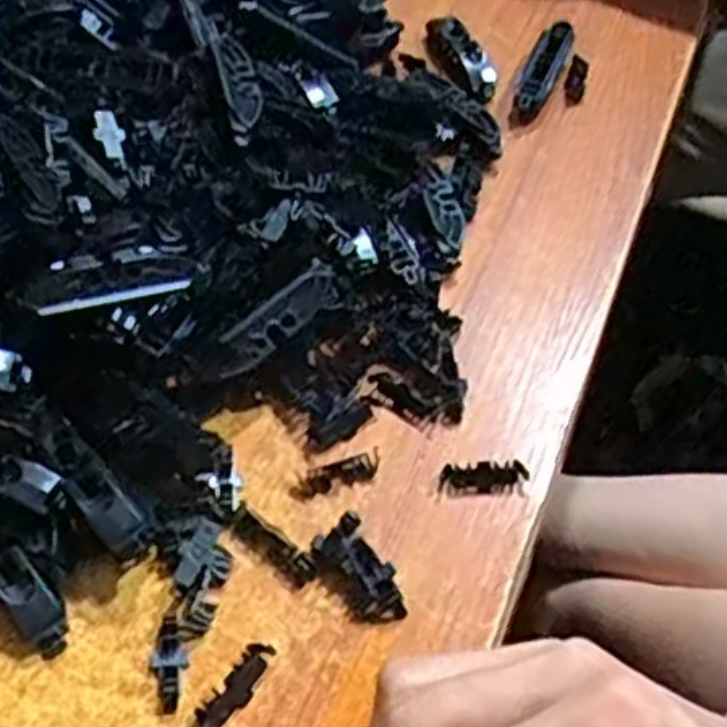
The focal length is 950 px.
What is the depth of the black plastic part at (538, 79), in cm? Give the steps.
Opposite edges: (567, 21), (511, 125)
Real size ≈ 6.8 cm
Size in the image = sqrt((567 - 511)^2 + (125 - 21)^2) = 118 px
Depth = focal length * real size / size in the image = 950 * 6.8 / 118 = 54.7 cm
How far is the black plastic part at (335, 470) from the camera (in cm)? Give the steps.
Opposite edges: (292, 490), (379, 462)
Real size ≈ 3.8 cm
Size in the image = sqrt((379 - 292)^2 + (490 - 462)^2) = 91 px
Depth = focal length * real size / size in the image = 950 * 3.8 / 91 = 39.7 cm
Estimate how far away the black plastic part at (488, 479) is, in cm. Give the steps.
Opposite edges: (438, 479), (529, 476)
Real size ≈ 3.8 cm
Size in the image = sqrt((529 - 438)^2 + (479 - 476)^2) = 91 px
Depth = focal length * real size / size in the image = 950 * 3.8 / 91 = 39.7 cm
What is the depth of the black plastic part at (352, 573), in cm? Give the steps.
Opposite edges: (338, 520), (405, 617)
Real size ≈ 4.6 cm
Size in the image = sqrt((405 - 338)^2 + (617 - 520)^2) = 118 px
Depth = focal length * real size / size in the image = 950 * 4.6 / 118 = 37.0 cm
